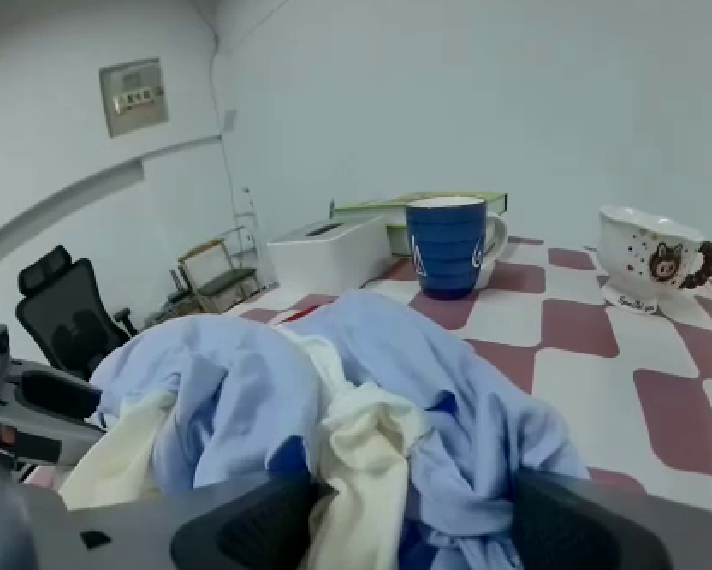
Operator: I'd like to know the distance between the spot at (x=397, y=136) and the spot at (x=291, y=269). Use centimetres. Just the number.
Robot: 117.2
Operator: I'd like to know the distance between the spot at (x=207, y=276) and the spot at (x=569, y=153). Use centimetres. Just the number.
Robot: 229.1
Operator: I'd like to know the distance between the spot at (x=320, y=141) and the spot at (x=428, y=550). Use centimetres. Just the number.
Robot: 176.6
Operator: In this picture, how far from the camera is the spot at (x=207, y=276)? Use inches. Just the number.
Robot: 77.3
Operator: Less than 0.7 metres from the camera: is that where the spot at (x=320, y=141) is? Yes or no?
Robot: no
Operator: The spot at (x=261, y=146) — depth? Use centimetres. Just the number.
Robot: 185.4
